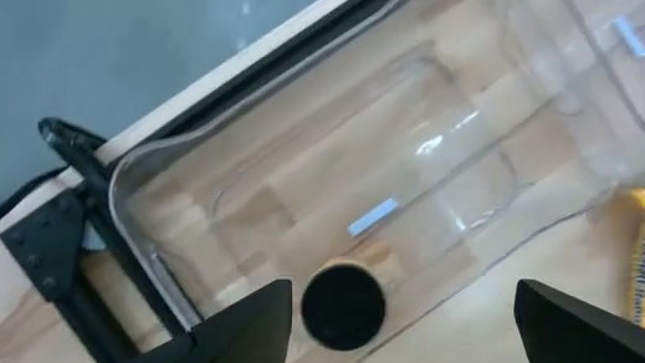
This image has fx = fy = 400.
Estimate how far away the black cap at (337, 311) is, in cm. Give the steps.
Actual size ~ 4.6 cm
Edges: (312, 337), (375, 274)
Apparent size = sqrt((375 - 312)**2 + (337 - 274)**2) = 89 px
Distance = focal length * actual size / apparent size = 400 * 4.6 / 89 = 20.7 cm
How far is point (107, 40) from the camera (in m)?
1.150
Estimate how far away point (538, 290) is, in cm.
9.6
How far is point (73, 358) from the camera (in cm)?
30.9
